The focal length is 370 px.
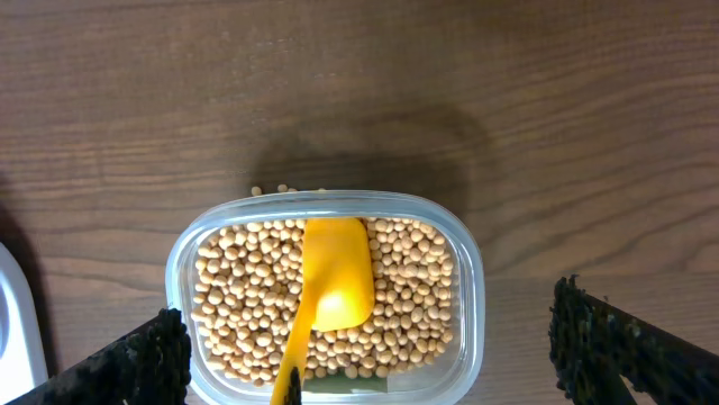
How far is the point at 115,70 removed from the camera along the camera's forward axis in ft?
0.791

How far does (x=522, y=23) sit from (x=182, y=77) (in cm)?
21.7

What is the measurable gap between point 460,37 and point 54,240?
317 millimetres

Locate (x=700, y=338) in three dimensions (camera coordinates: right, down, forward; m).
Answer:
(0.232, 0.093, 0.244)

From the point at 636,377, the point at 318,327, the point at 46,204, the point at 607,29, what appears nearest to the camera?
the point at 636,377

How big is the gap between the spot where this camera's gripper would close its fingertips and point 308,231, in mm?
100

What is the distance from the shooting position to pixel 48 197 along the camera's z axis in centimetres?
26.1

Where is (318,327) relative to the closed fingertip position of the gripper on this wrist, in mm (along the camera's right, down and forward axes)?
(-19, 32, 96)

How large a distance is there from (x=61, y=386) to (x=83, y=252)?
10.08 inches

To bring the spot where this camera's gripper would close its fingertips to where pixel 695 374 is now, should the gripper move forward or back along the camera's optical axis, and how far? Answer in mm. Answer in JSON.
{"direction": "back", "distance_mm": 34}

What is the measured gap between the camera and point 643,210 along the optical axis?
0.232 metres

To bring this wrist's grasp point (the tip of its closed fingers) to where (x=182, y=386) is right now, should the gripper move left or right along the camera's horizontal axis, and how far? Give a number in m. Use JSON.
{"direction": "left", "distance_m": 0.045}

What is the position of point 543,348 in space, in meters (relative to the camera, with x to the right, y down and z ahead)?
(0.131, 0.103, 0.254)

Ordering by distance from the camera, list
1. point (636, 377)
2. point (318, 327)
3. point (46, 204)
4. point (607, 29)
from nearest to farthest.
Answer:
1. point (636, 377)
2. point (318, 327)
3. point (607, 29)
4. point (46, 204)

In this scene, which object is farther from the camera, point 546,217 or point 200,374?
point 546,217

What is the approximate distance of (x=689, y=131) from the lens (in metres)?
0.221

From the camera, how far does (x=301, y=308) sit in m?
0.162

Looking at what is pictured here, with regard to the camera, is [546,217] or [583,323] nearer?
[583,323]

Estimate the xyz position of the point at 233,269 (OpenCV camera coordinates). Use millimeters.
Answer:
(-66, 37, 195)

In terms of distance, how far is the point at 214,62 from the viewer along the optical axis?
0.772 ft

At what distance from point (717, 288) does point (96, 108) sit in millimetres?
431

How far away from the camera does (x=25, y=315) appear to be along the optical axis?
0.858 ft

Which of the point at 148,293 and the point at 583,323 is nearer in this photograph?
the point at 583,323

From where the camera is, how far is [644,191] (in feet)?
0.753

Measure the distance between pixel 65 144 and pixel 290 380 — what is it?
0.244m

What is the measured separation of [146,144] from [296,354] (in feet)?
0.629

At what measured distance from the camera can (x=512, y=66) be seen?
0.223 meters
